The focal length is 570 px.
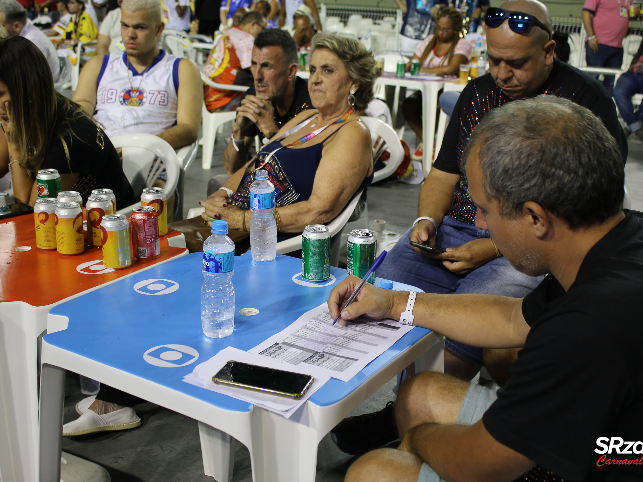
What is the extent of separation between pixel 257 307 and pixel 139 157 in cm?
164

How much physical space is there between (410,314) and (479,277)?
0.62 metres

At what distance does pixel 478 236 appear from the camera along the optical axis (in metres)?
2.16

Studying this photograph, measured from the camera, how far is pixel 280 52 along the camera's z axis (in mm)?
2882

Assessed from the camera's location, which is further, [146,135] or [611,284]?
[146,135]

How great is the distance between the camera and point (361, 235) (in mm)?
1619

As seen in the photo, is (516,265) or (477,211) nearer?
(516,265)

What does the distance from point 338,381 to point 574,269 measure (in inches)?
19.7

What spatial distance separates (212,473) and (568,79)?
183 cm

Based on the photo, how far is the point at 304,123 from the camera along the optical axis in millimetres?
2594

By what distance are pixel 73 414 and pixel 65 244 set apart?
680mm

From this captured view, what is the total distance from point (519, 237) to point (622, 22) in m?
7.47

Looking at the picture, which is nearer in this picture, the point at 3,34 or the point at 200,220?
the point at 200,220

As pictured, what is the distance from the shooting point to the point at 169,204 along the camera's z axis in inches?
109

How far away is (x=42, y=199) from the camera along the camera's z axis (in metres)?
1.78

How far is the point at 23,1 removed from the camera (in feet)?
39.3

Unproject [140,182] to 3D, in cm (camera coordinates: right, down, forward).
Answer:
(-90, -29, 282)

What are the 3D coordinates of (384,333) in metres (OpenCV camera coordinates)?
(0.15, 0.22, 1.35)

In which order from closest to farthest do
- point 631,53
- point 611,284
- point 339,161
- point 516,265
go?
point 611,284 → point 516,265 → point 339,161 → point 631,53

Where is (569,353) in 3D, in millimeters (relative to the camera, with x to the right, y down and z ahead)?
(376, 170, 855)

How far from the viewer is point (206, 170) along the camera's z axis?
5335 mm

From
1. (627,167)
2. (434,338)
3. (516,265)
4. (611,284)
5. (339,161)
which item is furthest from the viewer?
(627,167)

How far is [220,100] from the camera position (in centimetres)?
537
